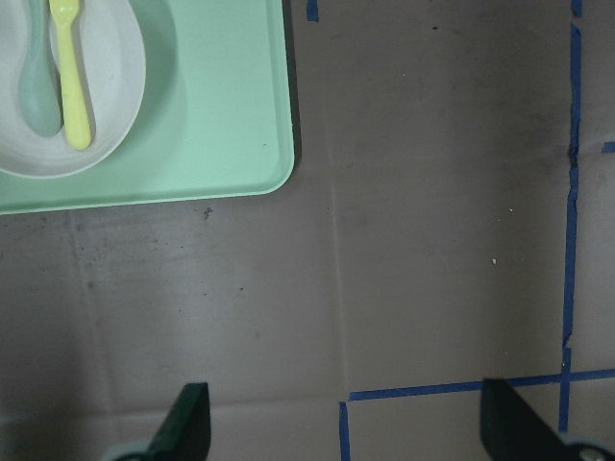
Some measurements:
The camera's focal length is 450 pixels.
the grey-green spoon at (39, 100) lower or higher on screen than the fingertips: higher
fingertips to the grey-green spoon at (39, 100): 39.5 cm
